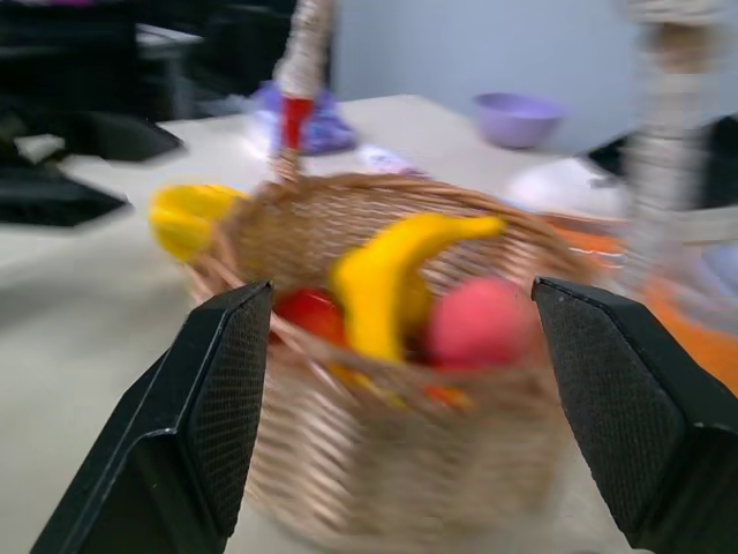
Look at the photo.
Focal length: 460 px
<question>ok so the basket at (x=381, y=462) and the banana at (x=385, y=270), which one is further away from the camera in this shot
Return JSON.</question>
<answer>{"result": "banana"}</answer>
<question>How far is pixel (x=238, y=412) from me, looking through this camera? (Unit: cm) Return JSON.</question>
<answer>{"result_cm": 7.4}</answer>
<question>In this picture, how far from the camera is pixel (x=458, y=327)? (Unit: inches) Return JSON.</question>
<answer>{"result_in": 9.8}</answer>
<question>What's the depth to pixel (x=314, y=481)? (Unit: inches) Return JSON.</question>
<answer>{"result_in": 7.1}</answer>
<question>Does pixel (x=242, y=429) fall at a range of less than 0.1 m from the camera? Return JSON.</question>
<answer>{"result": true}</answer>
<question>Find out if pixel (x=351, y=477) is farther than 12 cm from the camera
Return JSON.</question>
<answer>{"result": true}</answer>
